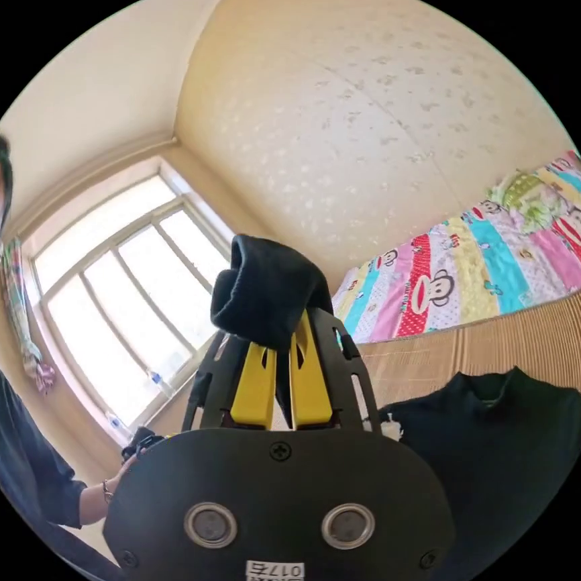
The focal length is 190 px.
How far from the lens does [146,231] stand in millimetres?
1721

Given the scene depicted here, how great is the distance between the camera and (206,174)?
6.597 feet

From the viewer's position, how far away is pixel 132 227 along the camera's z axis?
162.0 centimetres

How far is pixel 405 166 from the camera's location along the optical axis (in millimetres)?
970

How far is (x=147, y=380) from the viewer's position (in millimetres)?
1236

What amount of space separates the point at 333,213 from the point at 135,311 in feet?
6.615

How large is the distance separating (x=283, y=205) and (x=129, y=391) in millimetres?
2295

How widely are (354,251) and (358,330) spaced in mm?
952

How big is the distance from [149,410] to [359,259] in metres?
2.310

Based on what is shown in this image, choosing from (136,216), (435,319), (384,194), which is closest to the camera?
(435,319)

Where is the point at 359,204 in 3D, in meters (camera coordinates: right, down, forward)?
(0.542, -0.677, 1.355)

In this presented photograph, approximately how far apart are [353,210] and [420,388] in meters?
1.365

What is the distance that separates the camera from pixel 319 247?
73.09 inches

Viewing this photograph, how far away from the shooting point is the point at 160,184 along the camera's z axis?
1997 millimetres

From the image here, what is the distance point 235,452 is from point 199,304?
1.926 meters

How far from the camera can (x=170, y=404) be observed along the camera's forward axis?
112.4 centimetres

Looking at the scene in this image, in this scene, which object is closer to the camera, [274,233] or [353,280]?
[353,280]

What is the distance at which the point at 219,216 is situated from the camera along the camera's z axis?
1.906 meters

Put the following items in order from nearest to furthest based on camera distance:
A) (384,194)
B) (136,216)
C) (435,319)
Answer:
(435,319) < (384,194) < (136,216)

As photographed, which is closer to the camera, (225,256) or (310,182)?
(310,182)

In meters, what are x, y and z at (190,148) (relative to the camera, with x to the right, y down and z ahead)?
(-1.319, -2.000, 1.967)

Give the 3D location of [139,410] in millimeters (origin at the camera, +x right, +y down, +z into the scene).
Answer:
(-1328, 1040, 1096)
